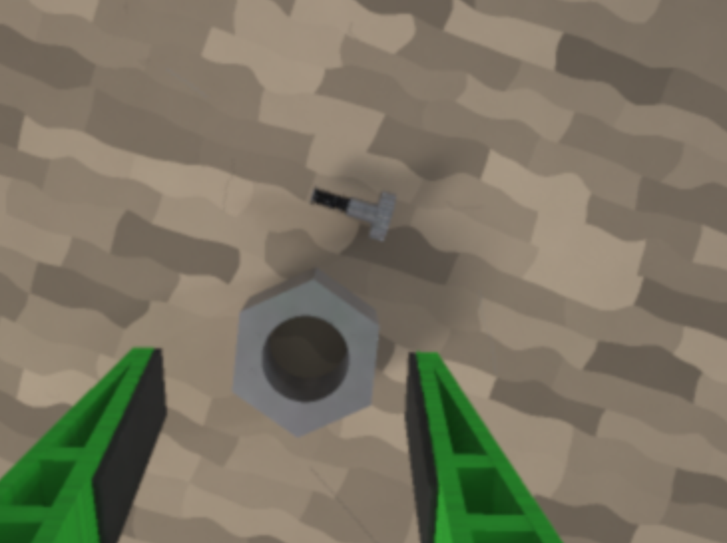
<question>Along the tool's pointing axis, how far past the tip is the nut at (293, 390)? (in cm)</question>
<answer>about 5.6 cm</answer>
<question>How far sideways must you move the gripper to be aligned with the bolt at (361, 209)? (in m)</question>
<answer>right by 0.016 m</answer>
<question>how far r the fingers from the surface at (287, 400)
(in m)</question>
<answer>about 0.063 m</answer>
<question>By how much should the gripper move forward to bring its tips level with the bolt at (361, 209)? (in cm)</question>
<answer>about 7.3 cm</answer>
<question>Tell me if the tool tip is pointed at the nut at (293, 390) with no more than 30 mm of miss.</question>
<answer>no</answer>
